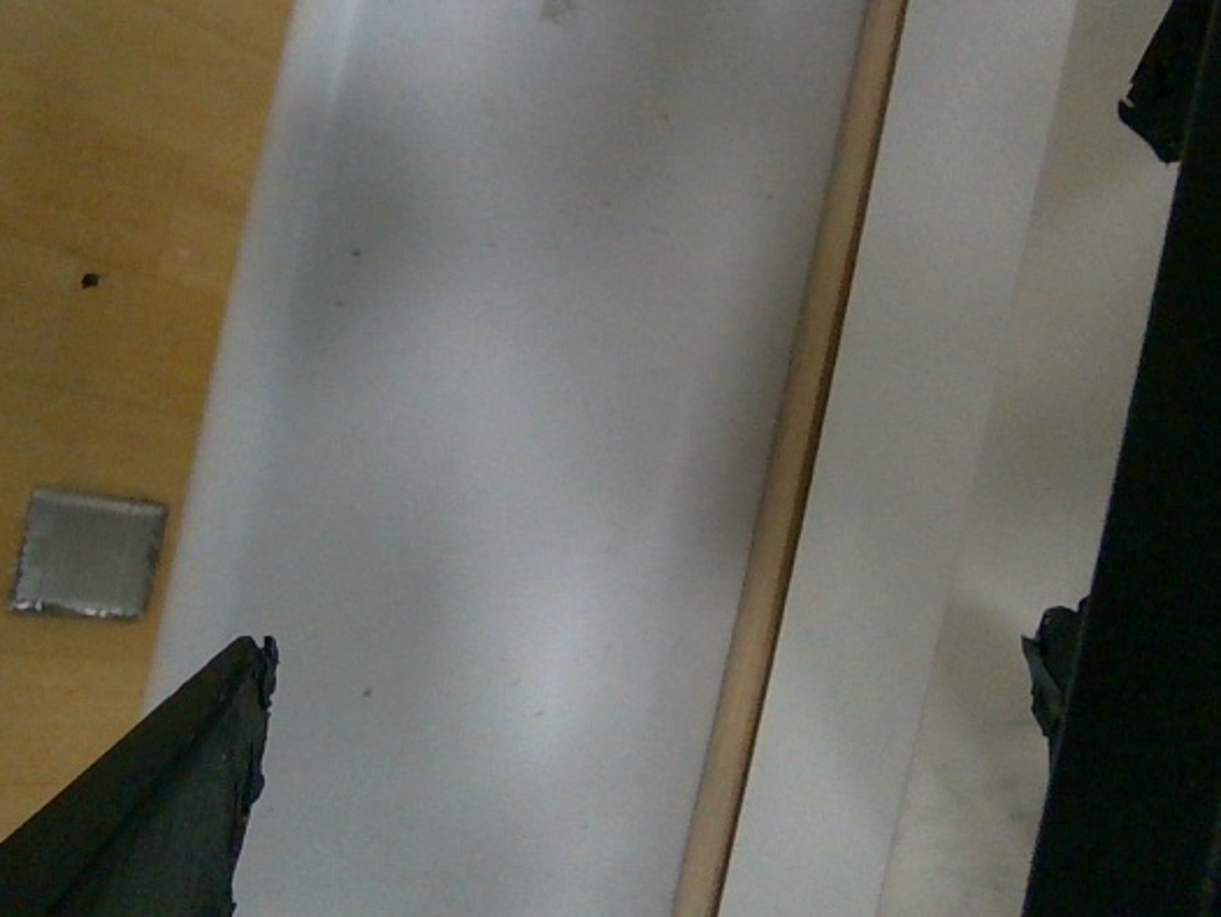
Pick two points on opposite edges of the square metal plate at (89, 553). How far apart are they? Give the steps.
Actual size ~ 11.2 cm
Edge pixels: (80, 615), (96, 495)
Size in the image = sqrt((96 - 80)**2 + (615 - 495)**2) = 121 px
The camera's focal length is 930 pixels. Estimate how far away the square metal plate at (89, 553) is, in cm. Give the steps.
Distance from the camera = focal length * actual size / size in the image = 930 * 11.2 / 121 = 86.1 cm
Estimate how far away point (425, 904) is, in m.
0.23
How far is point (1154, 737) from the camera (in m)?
0.07
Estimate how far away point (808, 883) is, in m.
0.24
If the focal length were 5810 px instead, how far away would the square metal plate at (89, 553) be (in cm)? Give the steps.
Distance from the camera = focal length * actual size / size in the image = 5810 * 11.2 / 121 = 537.8 cm
